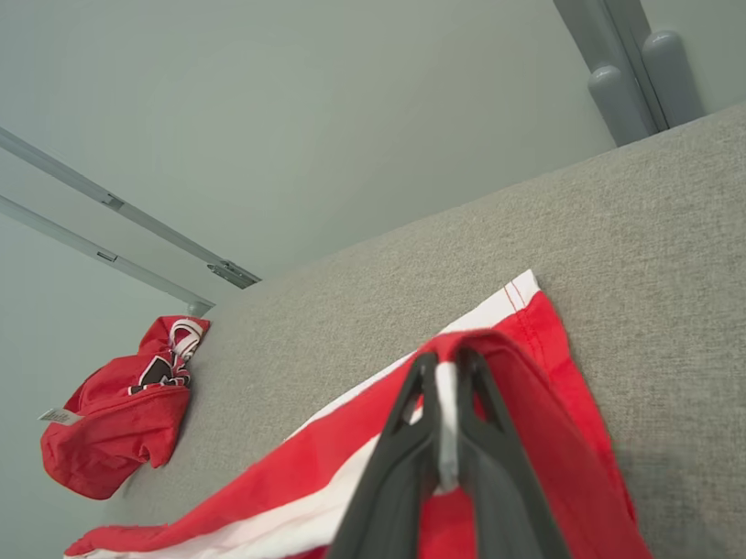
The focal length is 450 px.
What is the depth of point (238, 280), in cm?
110.5
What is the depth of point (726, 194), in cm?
19.0
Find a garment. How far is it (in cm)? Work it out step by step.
Location: (112, 433)
Endpoints: (102, 367), (172, 450)
Apparent span = sqrt((172 - 102)^2 + (450 - 367)^2) = 109 px
Actual span: about 11.1 cm
Depth = focal length * actual span / apparent span = 450 * 11.1 / 109 = 45.8 cm
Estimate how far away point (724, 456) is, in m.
0.15
